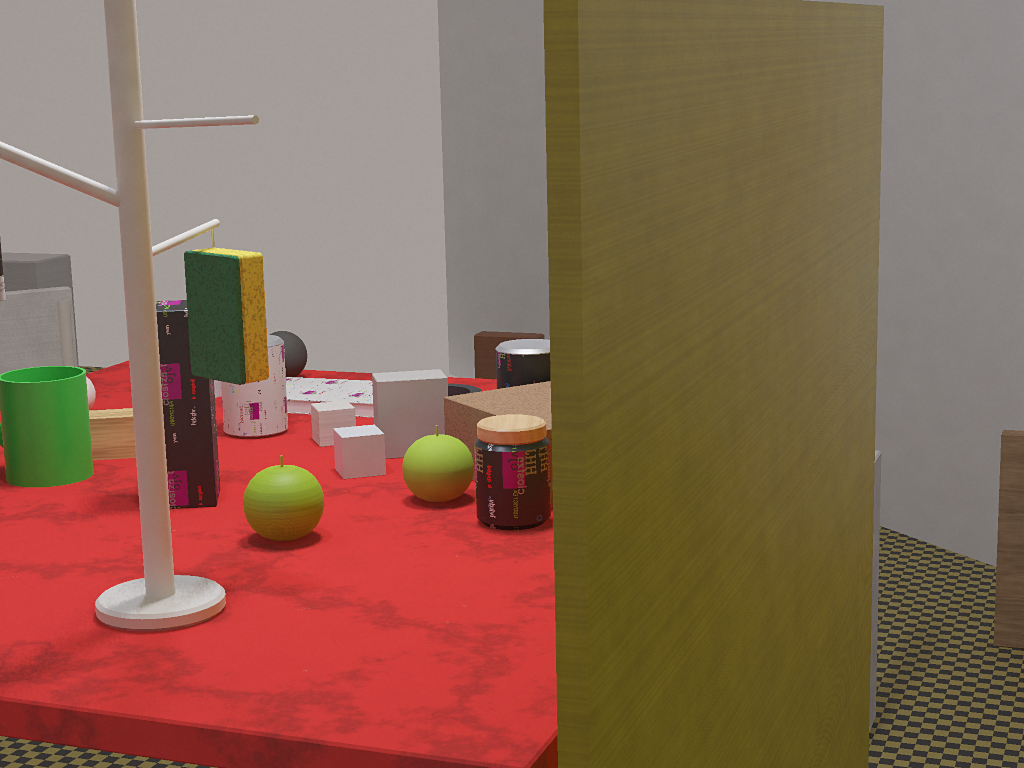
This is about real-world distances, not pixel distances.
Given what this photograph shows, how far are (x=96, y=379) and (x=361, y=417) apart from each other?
0.47 metres

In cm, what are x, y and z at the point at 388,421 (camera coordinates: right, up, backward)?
(-13.3, -4.0, -180.2)

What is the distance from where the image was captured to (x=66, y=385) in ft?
5.64

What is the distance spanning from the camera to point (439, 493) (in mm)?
1611

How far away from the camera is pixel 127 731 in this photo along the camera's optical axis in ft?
3.73

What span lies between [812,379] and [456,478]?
36.2 cm

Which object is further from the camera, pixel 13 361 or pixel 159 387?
pixel 13 361

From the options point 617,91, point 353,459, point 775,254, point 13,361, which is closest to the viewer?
point 617,91

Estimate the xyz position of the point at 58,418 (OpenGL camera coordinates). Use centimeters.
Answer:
(-46.5, -3.5, -172.0)

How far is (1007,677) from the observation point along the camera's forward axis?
363.0 centimetres

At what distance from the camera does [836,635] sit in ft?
6.11

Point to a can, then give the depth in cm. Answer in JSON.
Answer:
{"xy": [258, 400], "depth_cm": 190.5}

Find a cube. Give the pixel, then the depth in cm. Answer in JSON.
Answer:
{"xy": [359, 451], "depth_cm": 172.9}

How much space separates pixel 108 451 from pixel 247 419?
0.530 ft

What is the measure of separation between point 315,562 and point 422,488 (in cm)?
18.5

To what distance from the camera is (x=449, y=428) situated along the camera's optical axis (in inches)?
68.51

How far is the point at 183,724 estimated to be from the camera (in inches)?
44.03

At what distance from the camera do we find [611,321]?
3.294 feet
